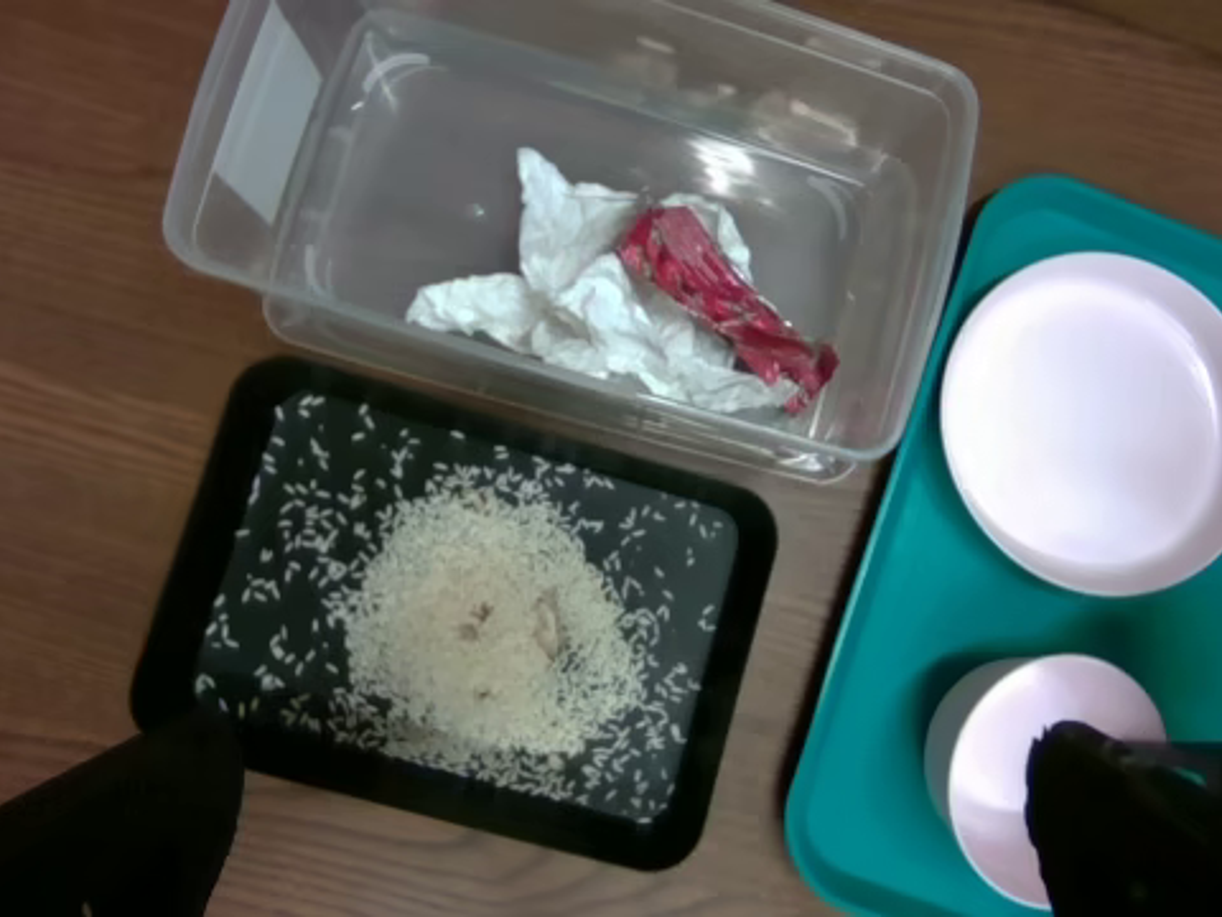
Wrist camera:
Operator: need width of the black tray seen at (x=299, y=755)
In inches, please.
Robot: Just about 7.9 inches.
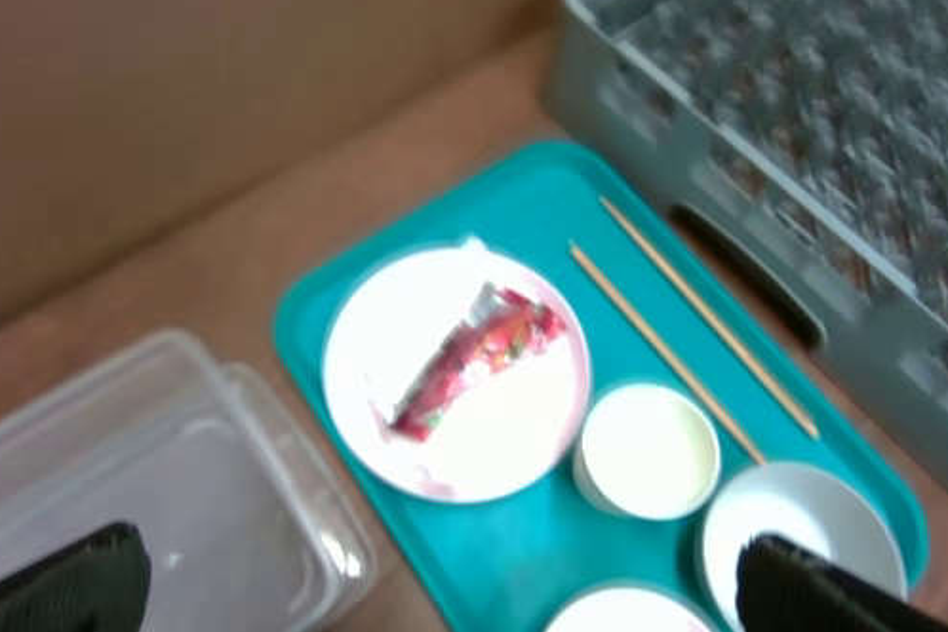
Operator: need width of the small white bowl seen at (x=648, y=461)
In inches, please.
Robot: Just about 3.1 inches.
